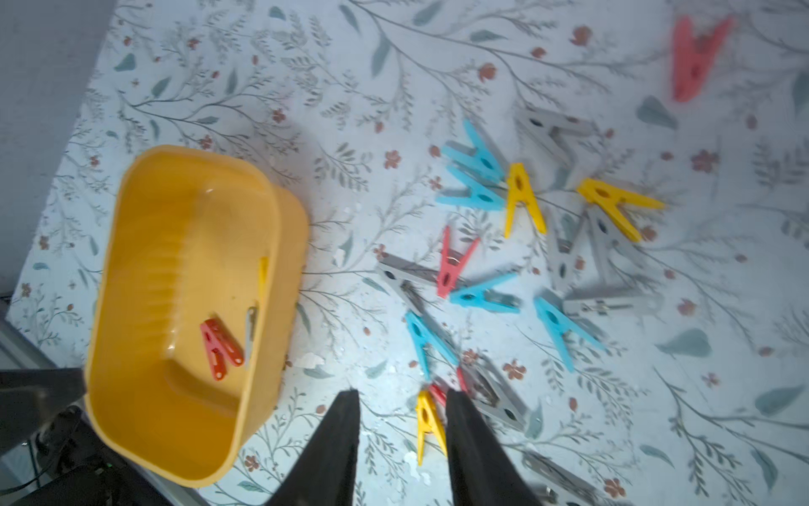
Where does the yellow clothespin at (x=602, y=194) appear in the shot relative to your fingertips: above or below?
In the shot, the yellow clothespin at (x=602, y=194) is above the fingertips.
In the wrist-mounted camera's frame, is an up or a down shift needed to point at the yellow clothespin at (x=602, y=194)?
To line up on the yellow clothespin at (x=602, y=194), the camera view shows the gripper should go up.
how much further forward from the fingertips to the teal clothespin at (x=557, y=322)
The forward distance from the fingertips along the gripper's pointing direction to the teal clothespin at (x=557, y=322) is 110 mm.
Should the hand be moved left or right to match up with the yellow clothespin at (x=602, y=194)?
Measured against the claw, the yellow clothespin at (x=602, y=194) lies right.
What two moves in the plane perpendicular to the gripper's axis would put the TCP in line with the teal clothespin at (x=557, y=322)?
The sideways and vertical offset from the gripper's axis to the teal clothespin at (x=557, y=322) is 119 mm right and 57 mm down.
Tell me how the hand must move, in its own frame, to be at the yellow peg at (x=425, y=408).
In the end effector's own frame, reaching the yellow peg at (x=425, y=408) takes a move of 19 mm right, 130 mm down and 95 mm forward.
